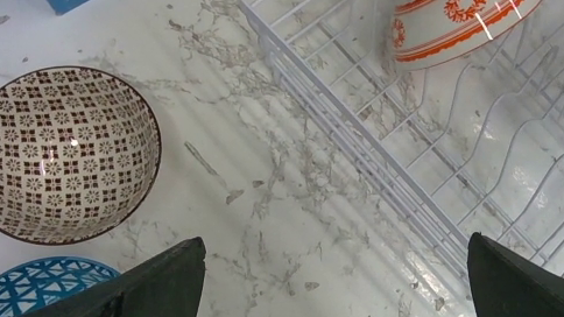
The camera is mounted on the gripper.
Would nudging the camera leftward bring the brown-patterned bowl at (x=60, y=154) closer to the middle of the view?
yes

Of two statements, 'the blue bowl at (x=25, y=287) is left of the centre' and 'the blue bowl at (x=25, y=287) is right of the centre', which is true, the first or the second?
the first

